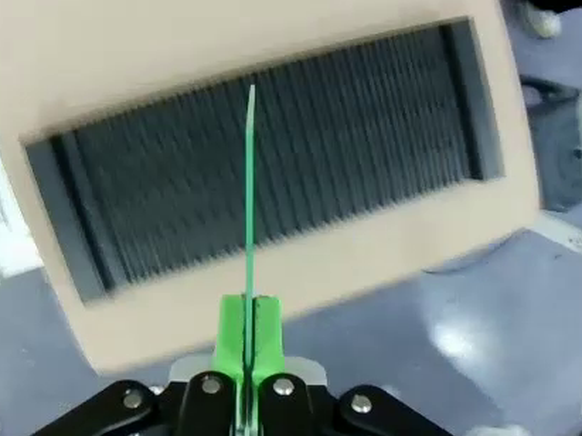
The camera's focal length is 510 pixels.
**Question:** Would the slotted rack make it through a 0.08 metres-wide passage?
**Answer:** No

